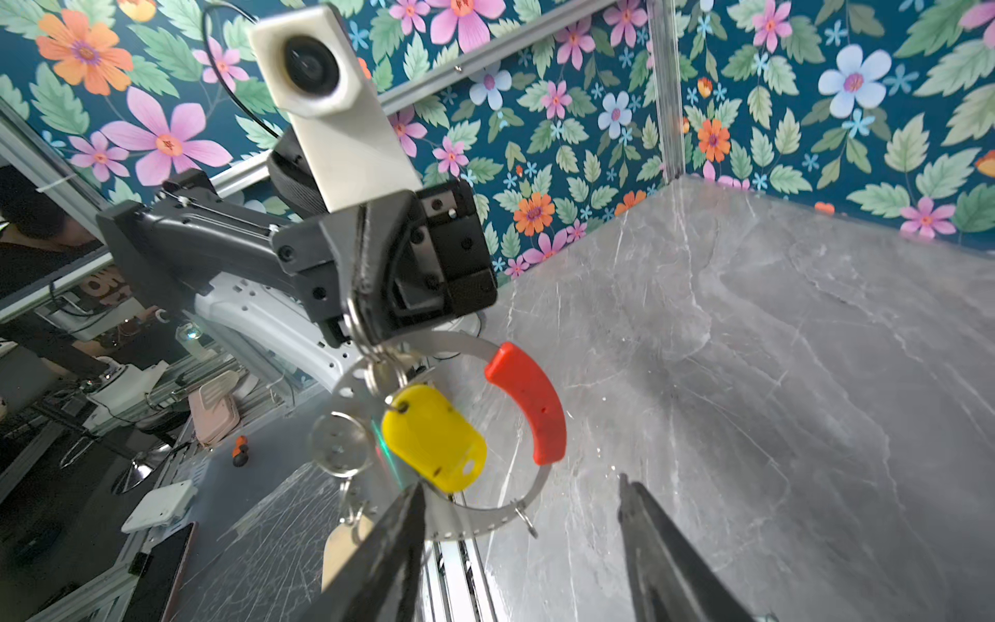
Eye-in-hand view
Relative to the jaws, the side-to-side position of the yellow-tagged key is 0.028 m left.
